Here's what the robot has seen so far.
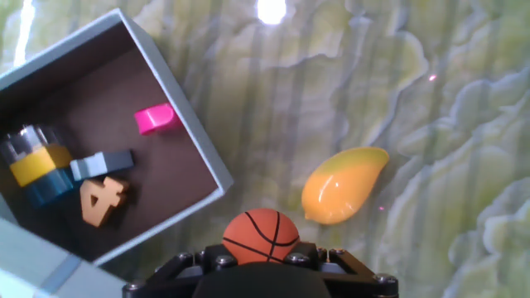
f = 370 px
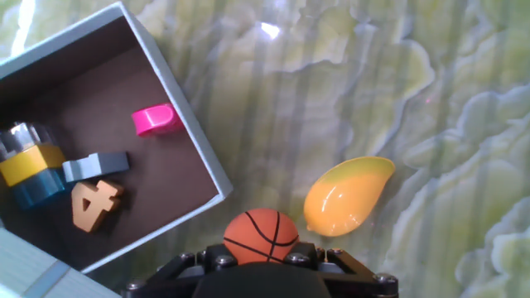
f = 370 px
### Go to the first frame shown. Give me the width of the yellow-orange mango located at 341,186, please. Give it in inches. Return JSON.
{"estimate_in": 1.8}

